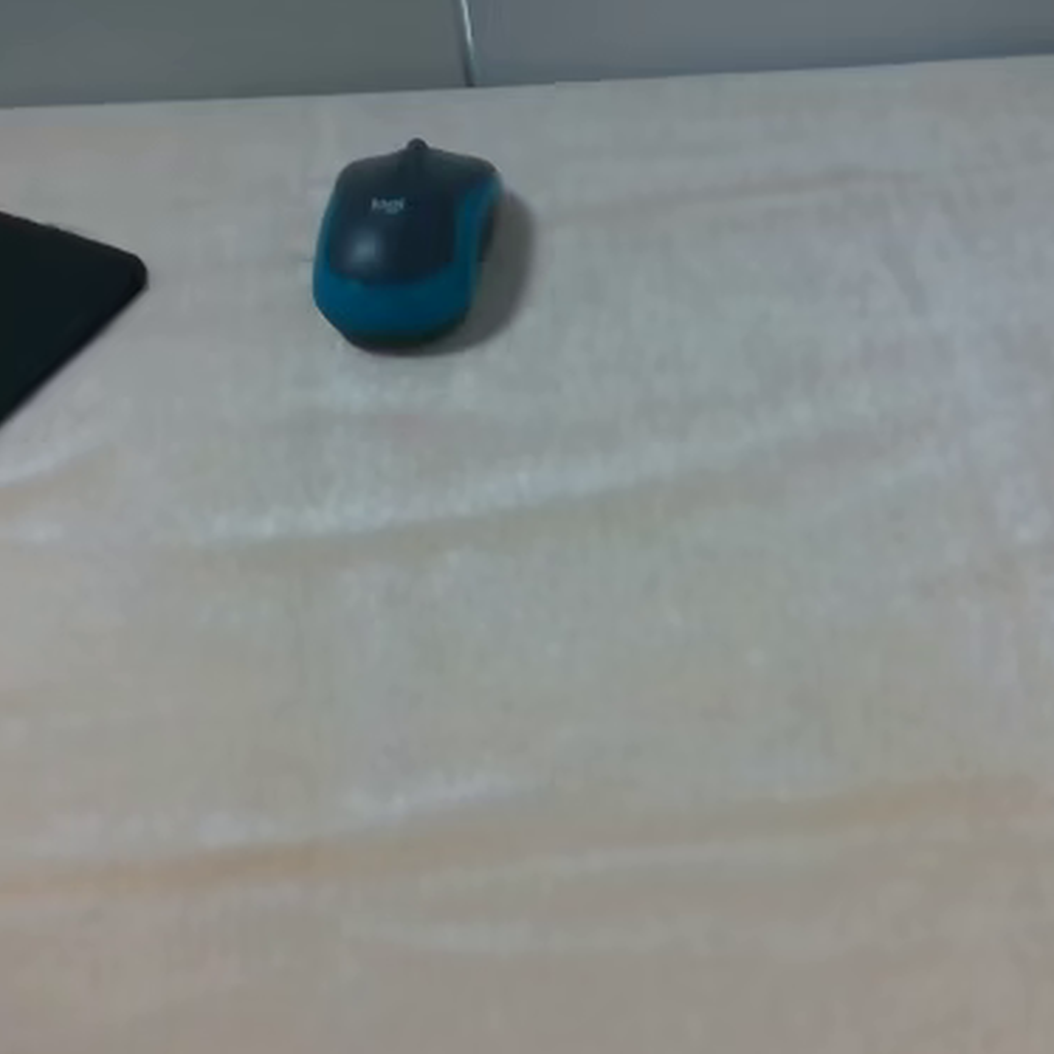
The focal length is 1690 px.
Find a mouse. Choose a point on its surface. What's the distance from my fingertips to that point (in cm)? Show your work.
Where the fingertips would meet: pixel (614, 1024), depth ≈ 12.0 cm
Mouse: pixel (407, 218), depth ≈ 55.0 cm
Ahead = object depth - fingertip depth = 55.0 - 12.0 = 43.0 cm
Right of the fingertips ≈ -5.0 cm
Down from the fingertips ≈ -15.1 cm
Straight-line distance = sqrt(ahead^2 + right^2 + down^2) = sqrt(43.0^2 + (-5.0)^2 + (-15.1)^2) = 45.8 cm
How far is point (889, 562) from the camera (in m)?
0.483
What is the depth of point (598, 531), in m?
0.501
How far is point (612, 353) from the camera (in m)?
0.555
